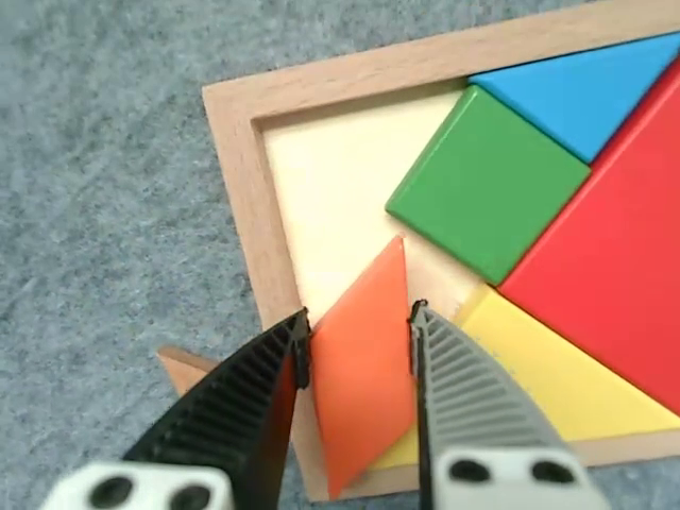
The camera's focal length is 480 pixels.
Q1. will need to grip the green square, how wide is it
Report lengths in cm. Tell me briefly.
A1. About 3.5 cm across.

Q2. What depth does the camera see the wooden tray at, in cm? Tell me briefly.
A2. Depth: 11.9 cm.

Q3. Please give distance of the green square at (489, 181) from the big yellow triangle at (563, 383). Report lengths in cm. Tell me briefly.
A3. About 5.8 cm apart.

